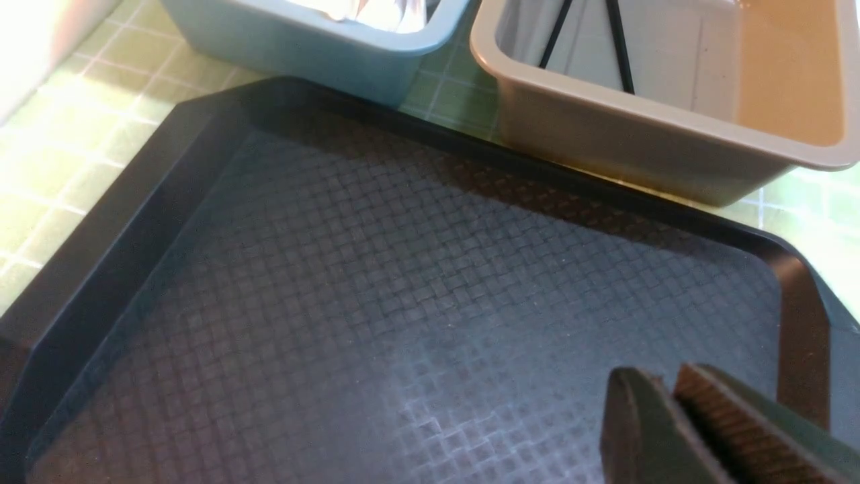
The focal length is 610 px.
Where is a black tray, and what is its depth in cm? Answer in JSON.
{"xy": [374, 290], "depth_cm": 36.2}
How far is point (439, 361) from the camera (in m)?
0.343
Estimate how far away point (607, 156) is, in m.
0.398
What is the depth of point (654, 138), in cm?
36.1
